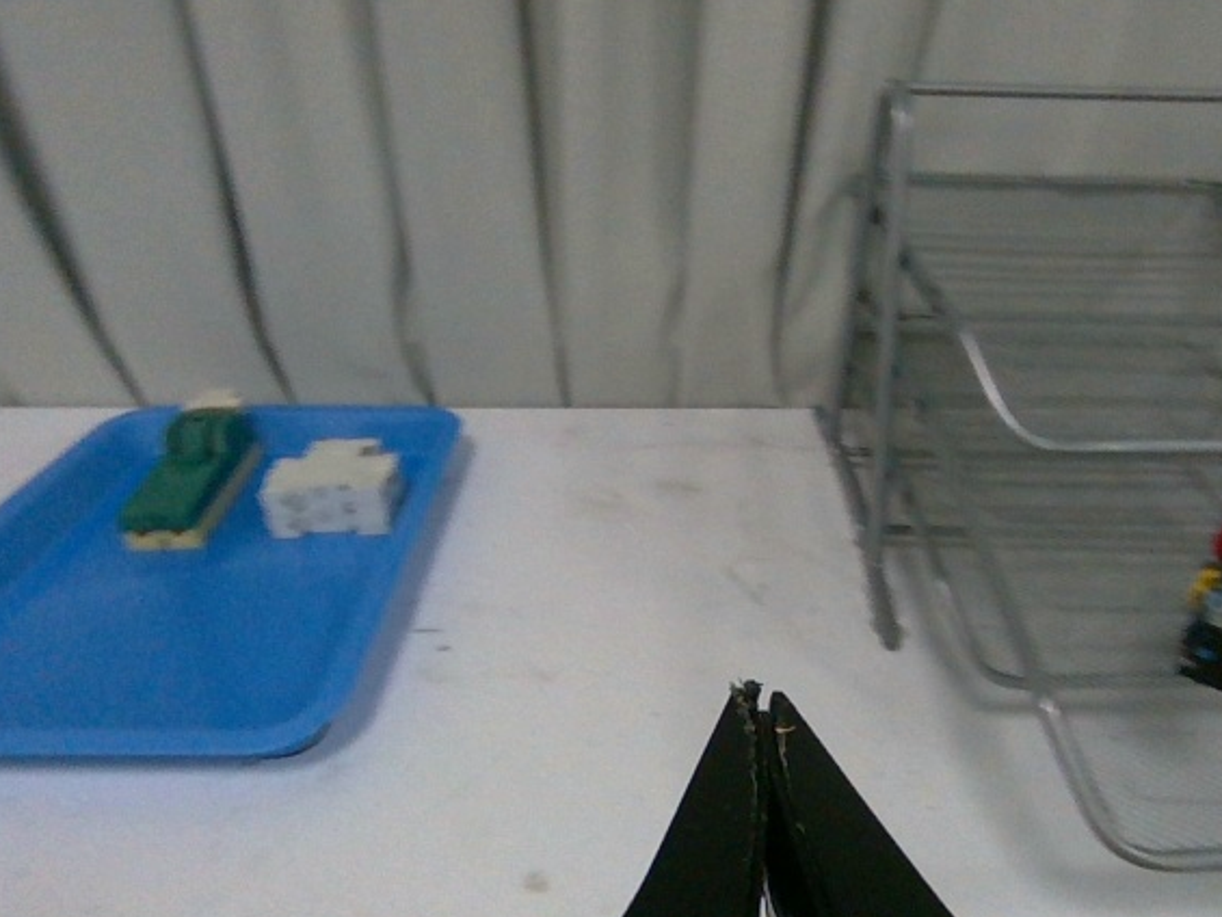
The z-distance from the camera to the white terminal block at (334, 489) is 55 cm.
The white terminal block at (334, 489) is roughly 9 cm across.
